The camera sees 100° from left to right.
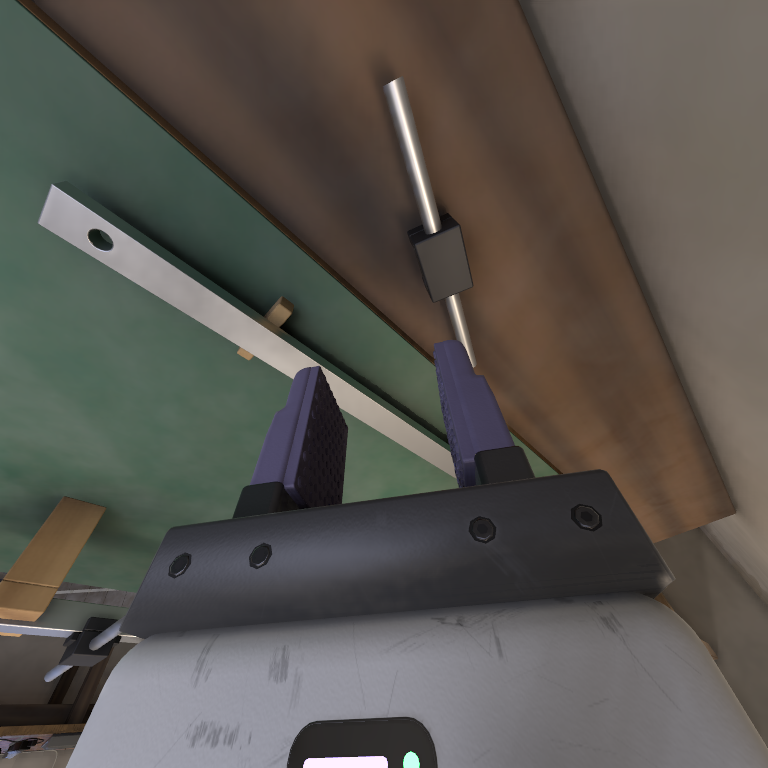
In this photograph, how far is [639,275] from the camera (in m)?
0.194

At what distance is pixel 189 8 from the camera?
10.9 centimetres

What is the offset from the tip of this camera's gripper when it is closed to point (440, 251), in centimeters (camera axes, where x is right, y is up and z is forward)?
(2.5, 6.4, 1.7)

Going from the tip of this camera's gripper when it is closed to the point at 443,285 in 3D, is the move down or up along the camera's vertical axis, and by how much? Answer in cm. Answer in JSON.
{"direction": "up", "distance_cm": 5.2}

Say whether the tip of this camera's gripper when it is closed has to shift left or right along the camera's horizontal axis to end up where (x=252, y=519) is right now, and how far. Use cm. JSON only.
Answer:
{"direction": "left", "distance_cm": 3.0}

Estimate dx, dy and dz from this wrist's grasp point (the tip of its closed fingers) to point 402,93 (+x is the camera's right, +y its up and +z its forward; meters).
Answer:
(0.006, 0.107, -0.017)

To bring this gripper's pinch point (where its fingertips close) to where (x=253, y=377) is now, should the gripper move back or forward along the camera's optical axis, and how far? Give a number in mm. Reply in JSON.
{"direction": "forward", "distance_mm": 65}

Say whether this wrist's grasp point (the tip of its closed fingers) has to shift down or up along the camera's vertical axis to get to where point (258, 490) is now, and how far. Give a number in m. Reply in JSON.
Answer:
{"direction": "down", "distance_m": 0.025}

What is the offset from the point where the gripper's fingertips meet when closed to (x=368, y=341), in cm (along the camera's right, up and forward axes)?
(-1.0, 2.8, 5.6)

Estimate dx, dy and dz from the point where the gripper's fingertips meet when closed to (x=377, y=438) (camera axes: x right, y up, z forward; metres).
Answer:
(-0.006, -0.039, 0.113)

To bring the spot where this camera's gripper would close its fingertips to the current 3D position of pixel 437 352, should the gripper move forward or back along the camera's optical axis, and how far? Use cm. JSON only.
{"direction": "back", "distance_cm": 2.0}

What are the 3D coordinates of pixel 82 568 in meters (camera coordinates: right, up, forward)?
(-0.314, -0.192, 0.333)

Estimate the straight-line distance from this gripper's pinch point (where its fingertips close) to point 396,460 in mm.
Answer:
147

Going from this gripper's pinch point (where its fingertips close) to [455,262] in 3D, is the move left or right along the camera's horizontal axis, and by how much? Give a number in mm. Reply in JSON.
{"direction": "right", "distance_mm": 33}

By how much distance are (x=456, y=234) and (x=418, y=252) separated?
0.060ft

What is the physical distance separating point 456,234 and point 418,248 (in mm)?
18

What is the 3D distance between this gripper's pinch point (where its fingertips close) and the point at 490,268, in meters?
0.101

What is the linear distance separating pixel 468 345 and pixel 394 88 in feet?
0.395

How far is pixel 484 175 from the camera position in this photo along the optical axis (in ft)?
0.490

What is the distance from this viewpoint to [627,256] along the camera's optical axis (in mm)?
183
